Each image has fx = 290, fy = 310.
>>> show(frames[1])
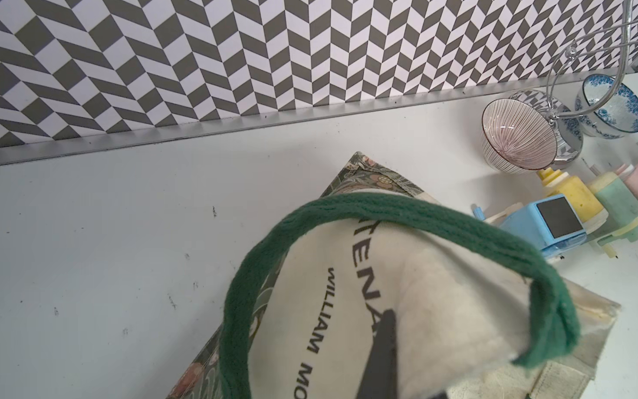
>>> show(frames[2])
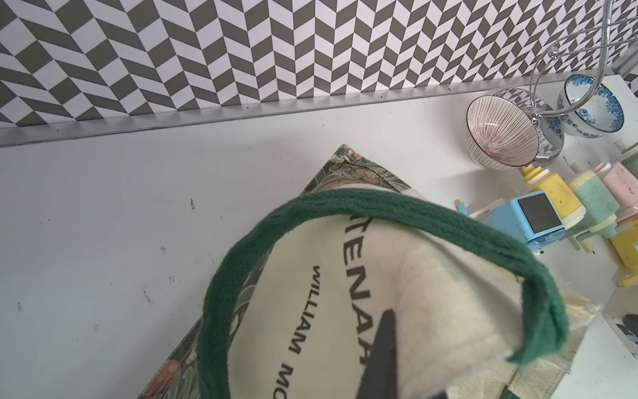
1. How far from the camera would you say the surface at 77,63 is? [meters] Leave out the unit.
0.353
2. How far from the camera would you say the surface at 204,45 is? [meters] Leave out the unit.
0.361
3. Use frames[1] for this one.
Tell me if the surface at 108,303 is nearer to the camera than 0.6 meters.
yes
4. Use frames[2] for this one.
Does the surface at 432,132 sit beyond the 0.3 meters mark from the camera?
yes
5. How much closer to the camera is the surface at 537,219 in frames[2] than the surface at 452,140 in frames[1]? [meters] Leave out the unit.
0.160
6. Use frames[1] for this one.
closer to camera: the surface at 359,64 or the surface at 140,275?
surface at 140,275
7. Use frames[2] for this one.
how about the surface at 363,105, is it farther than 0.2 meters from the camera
yes
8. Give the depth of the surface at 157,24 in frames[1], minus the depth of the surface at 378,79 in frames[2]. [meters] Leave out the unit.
-0.131
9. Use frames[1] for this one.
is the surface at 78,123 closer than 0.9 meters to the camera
yes
